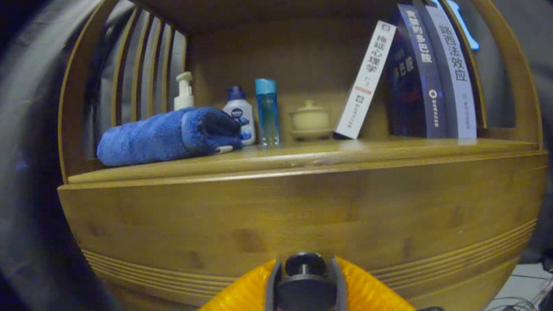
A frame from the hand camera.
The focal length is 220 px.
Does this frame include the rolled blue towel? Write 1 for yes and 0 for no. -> 1
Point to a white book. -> (366, 81)
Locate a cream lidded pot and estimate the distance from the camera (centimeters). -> (310, 119), 38.2cm
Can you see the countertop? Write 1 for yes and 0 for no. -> 1
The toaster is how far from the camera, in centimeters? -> I don't see the toaster anywhere in the frame.
